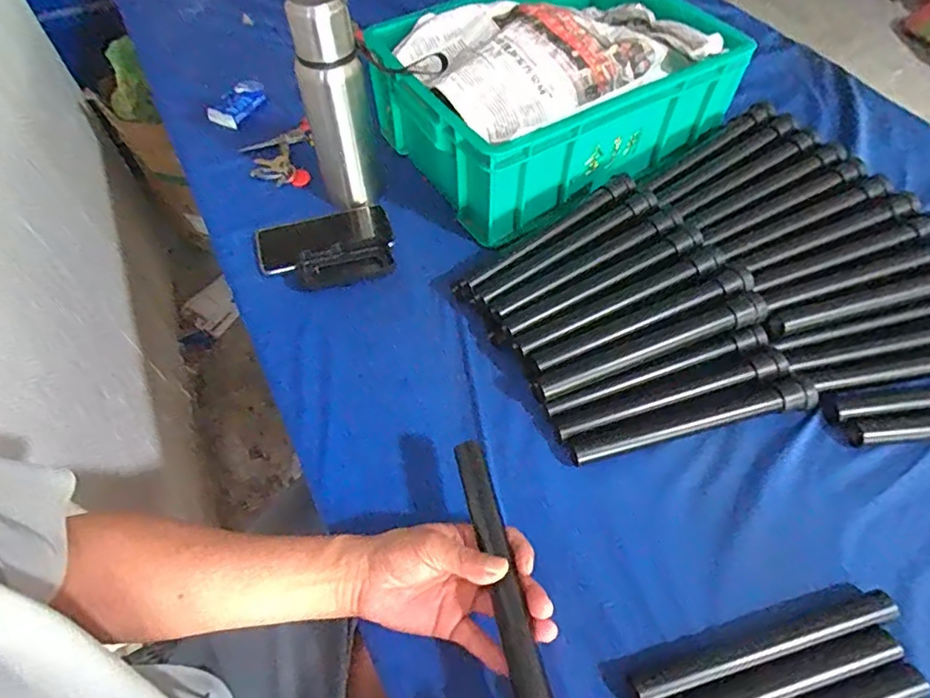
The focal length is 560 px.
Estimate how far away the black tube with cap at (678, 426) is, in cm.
53.6
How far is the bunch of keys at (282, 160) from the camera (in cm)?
77.6
